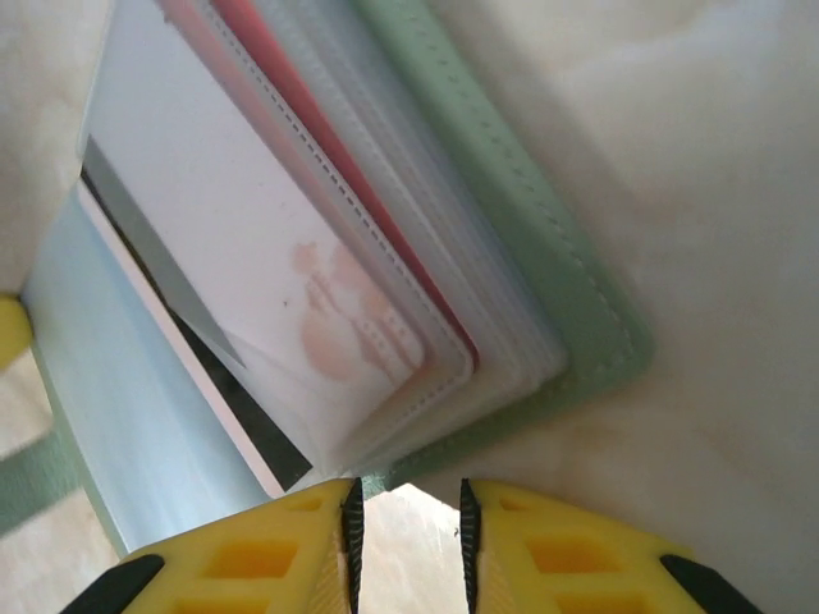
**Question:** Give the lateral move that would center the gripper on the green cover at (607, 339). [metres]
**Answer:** 0.030 m right

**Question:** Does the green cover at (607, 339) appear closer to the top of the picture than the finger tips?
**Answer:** yes

